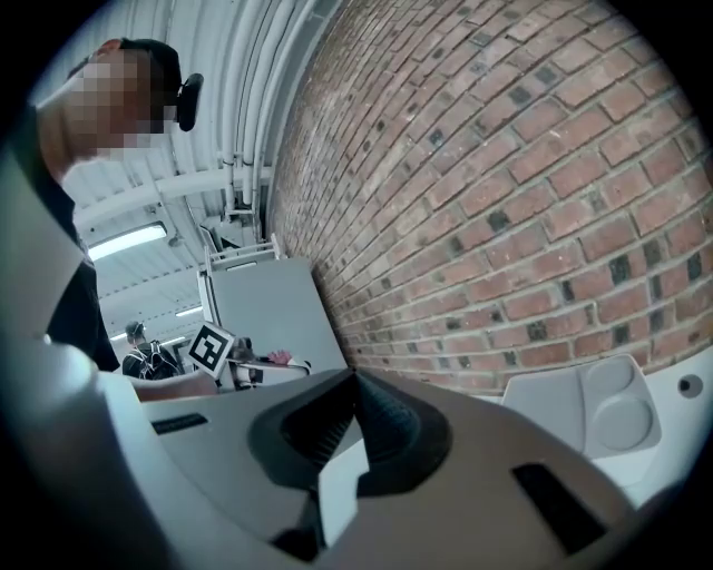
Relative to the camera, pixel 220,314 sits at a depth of 60.3 centimetres.
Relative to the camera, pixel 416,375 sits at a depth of 53.9 centimetres.
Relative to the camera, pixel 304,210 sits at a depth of 93.3 centimetres.
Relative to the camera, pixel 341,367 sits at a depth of 80.3 centimetres.
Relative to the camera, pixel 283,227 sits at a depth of 137.2 centimetres.
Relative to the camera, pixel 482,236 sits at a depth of 29.4 centimetres.
